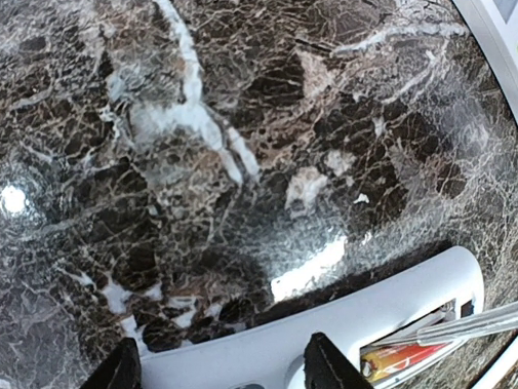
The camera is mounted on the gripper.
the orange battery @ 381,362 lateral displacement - Right 2.0 inches
